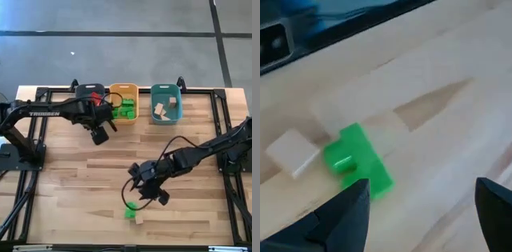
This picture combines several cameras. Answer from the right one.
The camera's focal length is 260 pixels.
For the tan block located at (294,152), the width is 3.3 centimeters.
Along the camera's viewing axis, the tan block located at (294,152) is 20.4 centimeters out.
